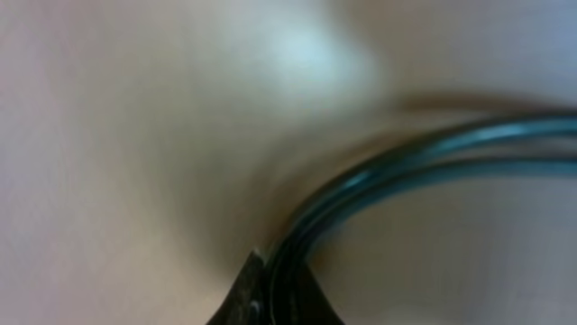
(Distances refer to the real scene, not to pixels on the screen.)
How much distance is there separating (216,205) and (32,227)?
0.371ft

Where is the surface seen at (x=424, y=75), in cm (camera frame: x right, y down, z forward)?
(3.4, -2.1, 7.2)

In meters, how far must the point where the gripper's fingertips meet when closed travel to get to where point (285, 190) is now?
0.025

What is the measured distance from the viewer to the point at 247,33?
0.081 m

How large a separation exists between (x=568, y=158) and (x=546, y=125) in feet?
0.034

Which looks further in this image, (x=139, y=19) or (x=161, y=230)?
(x=161, y=230)

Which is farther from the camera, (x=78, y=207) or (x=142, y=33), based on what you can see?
(x=78, y=207)

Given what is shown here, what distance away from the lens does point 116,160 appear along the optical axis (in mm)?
113

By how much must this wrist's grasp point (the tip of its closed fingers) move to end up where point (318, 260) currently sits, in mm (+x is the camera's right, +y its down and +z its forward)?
(11, -1, 6)

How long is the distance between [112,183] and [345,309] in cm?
10.4

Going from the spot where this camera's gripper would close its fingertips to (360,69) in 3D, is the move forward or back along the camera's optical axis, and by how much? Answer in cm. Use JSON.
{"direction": "back", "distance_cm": 1.9}

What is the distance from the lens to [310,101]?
8.3 cm

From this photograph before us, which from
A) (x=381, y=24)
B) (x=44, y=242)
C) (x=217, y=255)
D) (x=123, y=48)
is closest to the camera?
(x=381, y=24)

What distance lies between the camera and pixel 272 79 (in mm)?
84

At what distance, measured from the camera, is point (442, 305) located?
3.76 inches

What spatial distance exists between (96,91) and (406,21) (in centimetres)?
10.2

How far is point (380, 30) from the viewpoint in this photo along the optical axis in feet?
0.234

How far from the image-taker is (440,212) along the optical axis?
8.4 cm

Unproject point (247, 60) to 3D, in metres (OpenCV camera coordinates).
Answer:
(-0.011, -0.029, 0.084)

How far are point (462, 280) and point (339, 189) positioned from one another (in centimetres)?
4.8

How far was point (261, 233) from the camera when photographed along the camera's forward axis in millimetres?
106

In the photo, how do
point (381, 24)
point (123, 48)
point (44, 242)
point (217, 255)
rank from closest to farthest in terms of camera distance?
1. point (381, 24)
2. point (123, 48)
3. point (217, 255)
4. point (44, 242)

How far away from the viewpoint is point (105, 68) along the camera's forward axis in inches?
3.87

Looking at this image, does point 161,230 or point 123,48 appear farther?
point 161,230

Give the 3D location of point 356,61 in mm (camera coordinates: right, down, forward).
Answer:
(18, -26, 76)

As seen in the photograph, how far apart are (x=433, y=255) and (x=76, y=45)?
0.444ft

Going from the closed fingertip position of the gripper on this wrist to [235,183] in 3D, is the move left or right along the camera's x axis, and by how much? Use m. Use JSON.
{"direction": "left", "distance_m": 0.017}
